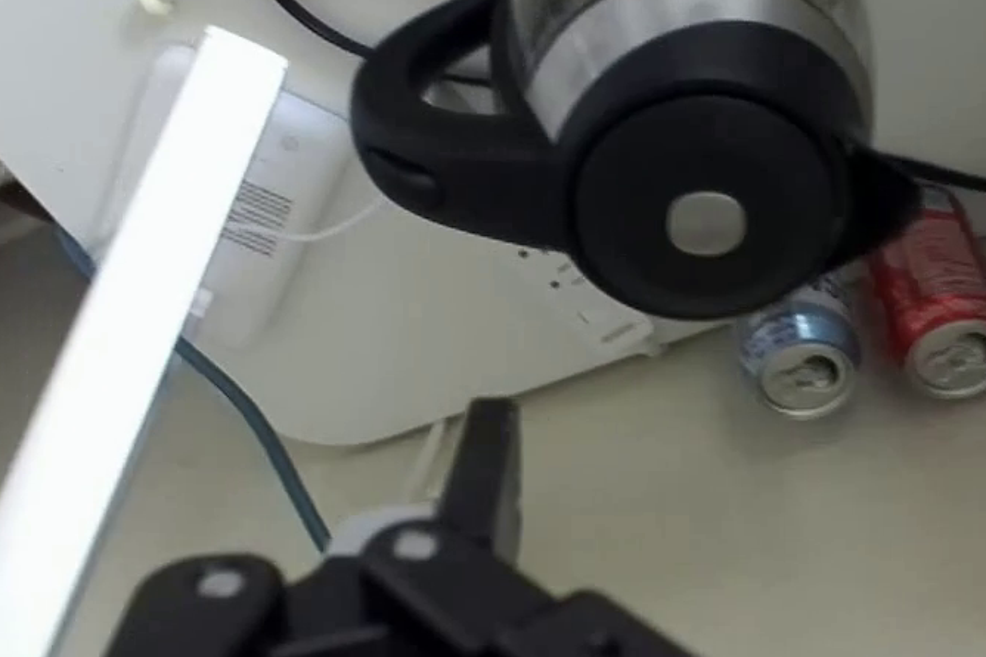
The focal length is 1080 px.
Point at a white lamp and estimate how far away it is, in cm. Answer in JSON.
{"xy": [80, 418], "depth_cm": 38.4}
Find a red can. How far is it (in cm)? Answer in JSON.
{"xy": [936, 291], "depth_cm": 55.4}
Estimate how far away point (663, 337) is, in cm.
69.5
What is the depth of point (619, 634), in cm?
9.3
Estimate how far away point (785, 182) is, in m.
0.365
